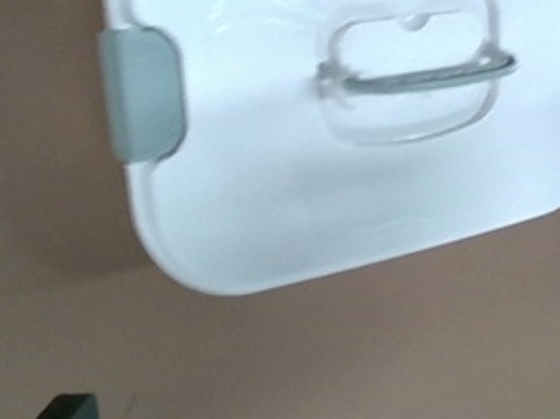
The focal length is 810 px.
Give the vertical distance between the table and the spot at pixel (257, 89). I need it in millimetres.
154 mm
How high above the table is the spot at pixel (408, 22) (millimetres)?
152 mm
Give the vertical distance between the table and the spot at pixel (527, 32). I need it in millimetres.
154 mm
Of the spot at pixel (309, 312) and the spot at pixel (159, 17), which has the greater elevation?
The spot at pixel (159, 17)
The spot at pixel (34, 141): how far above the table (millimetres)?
0 mm
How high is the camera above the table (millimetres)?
546 mm
